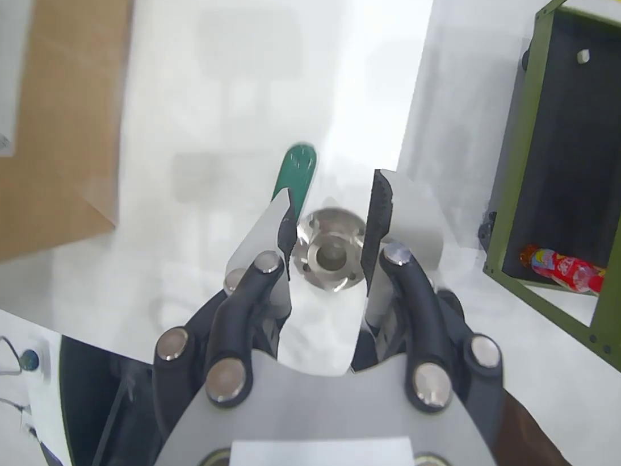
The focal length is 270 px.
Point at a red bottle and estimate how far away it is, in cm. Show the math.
Location: (561, 266)
Edge pixels: (556, 283), (566, 255)
Size in the image = √((566 - 556)² + (283 - 255)²) = 30 px
Real size ≈ 6.0 cm
Depth = focal length · real size / size in the image = 270 · 6.0 / 30 = 54.0 cm
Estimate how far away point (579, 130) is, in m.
0.610
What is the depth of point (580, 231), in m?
0.628
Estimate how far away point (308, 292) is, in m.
0.190
